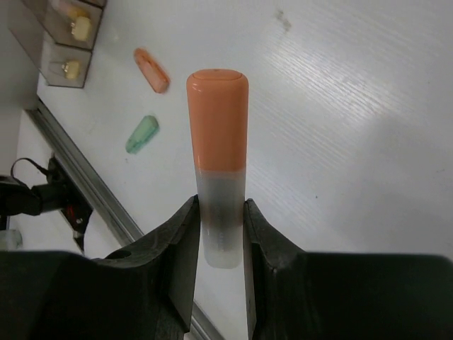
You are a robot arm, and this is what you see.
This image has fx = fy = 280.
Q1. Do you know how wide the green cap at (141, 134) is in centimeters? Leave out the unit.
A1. 2.8

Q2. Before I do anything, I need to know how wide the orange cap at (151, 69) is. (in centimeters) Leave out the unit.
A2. 2.9

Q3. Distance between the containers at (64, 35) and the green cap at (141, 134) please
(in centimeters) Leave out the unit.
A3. 22.0

